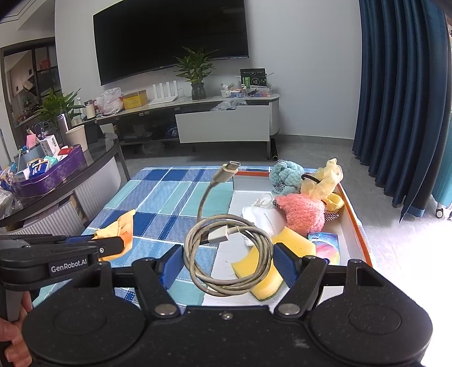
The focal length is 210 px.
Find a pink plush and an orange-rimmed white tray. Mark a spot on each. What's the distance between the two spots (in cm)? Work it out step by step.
Pink plush: at (305, 214), depth ≈ 28.6 cm
Orange-rimmed white tray: at (250, 185), depth ≈ 42.9 cm
Difference across the image ≈ 8.2 cm
Depth difference = 42.9 - 28.6 = 14.3 cm
Total distance = √(difference across the image² + depth difference²) = √(8.2² + 14.3²) = 16.5 cm
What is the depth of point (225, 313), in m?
0.056
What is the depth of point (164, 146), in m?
1.572
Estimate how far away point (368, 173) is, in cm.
116.0
